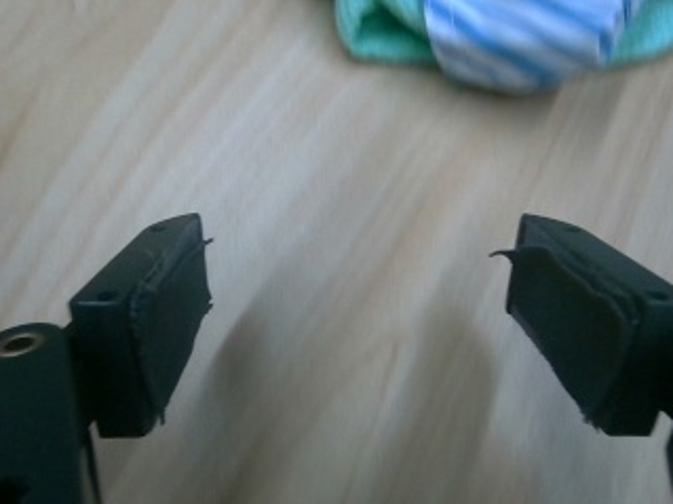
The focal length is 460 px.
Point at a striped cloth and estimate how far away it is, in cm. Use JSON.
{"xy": [515, 45], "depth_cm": 12.6}
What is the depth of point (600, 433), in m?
0.105
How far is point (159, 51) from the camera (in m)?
0.154
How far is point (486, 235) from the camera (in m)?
0.126
